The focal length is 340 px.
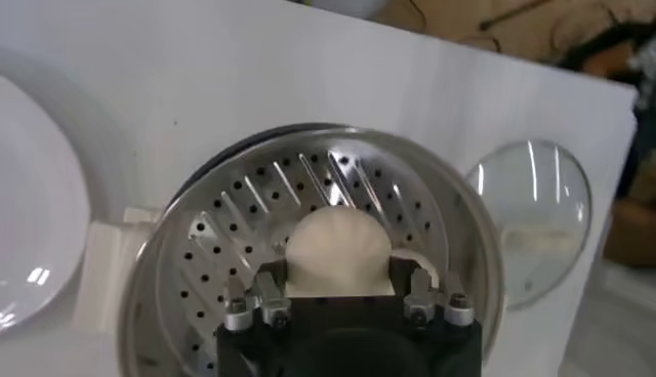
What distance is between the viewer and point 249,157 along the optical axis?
280mm

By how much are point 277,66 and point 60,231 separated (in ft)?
1.030

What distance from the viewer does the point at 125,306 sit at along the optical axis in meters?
0.213

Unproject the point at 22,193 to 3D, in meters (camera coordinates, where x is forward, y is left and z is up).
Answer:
(0.369, 0.340, 0.002)

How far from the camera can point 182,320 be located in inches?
11.73

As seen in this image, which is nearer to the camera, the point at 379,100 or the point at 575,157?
the point at 379,100

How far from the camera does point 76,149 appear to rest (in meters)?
0.380

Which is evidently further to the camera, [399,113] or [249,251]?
[399,113]

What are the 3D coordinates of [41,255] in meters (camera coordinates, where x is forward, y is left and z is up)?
(0.382, 0.331, -0.070)

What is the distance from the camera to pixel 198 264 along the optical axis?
292 millimetres

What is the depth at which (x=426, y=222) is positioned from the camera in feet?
1.100

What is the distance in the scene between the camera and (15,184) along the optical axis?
0.366 meters

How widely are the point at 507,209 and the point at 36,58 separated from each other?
0.646 metres

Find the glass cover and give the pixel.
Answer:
(534, 221)

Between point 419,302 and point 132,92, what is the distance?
1.272ft

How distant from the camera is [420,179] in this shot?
1.033 ft

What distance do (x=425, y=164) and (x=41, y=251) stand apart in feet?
1.414

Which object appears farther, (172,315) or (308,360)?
(172,315)
